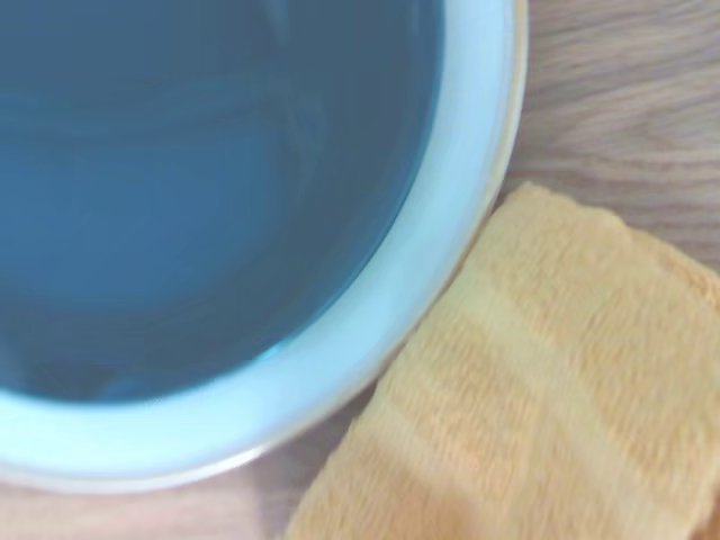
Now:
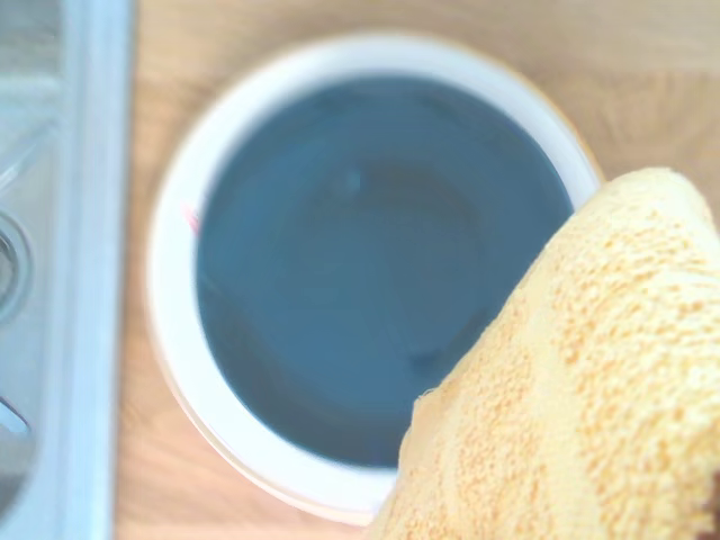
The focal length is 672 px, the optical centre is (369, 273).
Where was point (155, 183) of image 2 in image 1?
out of view
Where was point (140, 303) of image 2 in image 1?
out of view
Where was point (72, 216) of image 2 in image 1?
out of view
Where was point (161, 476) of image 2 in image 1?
out of view
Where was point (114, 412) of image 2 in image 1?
out of view
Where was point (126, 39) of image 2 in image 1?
out of view
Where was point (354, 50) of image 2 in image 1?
out of view
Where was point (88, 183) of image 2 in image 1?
out of view
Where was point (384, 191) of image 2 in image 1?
out of view
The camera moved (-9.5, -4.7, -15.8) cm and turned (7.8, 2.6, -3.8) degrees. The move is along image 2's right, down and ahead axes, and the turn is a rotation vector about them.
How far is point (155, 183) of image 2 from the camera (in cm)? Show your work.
Match in image 1: out of view, so can't triangulate
Estimated depth ≈ 39.1 cm
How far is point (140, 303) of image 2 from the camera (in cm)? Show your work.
Match in image 1: out of view, so can't triangulate
Estimated depth ≈ 38.7 cm
